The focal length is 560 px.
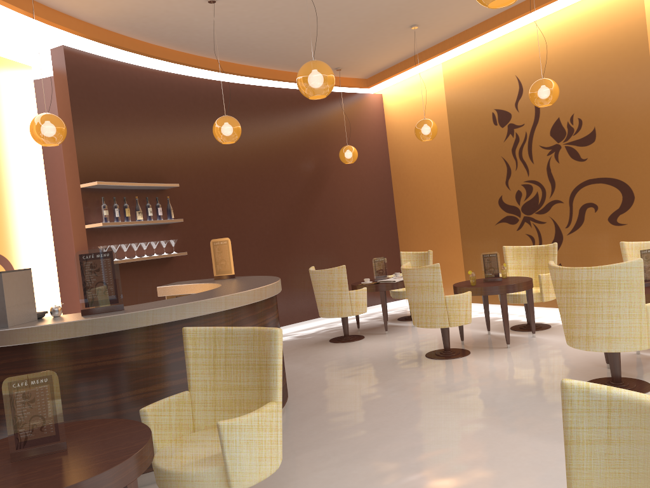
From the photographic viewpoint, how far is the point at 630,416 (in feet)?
4.23

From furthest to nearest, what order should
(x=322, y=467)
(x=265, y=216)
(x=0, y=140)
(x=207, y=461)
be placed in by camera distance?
1. (x=265, y=216)
2. (x=0, y=140)
3. (x=322, y=467)
4. (x=207, y=461)

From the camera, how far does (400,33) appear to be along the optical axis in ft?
24.9

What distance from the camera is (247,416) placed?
2523mm

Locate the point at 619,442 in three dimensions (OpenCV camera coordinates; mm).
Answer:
(684, 461, 1308)

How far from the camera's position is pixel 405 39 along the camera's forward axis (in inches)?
310

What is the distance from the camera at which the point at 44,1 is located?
18.0 ft

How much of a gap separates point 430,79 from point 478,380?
559 centimetres

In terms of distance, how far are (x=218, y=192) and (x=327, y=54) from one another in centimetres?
253

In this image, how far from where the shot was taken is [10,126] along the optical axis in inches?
247

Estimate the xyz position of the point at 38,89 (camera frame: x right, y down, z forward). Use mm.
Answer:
(-3639, -1963, 7148)

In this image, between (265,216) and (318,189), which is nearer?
(265,216)

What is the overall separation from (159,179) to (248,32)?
2148mm

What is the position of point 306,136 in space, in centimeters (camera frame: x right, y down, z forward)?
(-30, -174, 912)

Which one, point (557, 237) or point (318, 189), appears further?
point (318, 189)

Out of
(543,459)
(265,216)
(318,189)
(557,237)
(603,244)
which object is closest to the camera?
(543,459)

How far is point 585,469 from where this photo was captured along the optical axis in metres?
1.35

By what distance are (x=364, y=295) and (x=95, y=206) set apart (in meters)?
3.43

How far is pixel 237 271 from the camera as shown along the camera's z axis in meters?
8.10

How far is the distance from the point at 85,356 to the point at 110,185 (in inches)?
130

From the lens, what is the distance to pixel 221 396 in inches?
122

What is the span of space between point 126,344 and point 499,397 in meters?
2.84

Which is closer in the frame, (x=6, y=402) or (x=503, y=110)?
(x=6, y=402)
